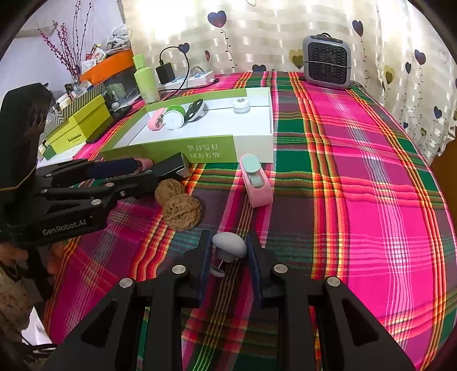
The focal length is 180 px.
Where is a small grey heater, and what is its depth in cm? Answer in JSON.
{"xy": [332, 75], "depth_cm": 27.9}
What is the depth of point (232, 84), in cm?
38.4
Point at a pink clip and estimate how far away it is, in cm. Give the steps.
Pixel: (257, 186)
Edge pixels: (244, 183), (266, 176)
Span in pixels = sqrt((266 - 244)**2 + (183 - 176)**2) = 23 px
Actual span ~ 1.9 cm
Distance from the camera = focal length * actual span / span in pixels = 180 * 1.9 / 23 = 14.9 cm
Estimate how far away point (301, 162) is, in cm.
16.9
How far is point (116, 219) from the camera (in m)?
0.164
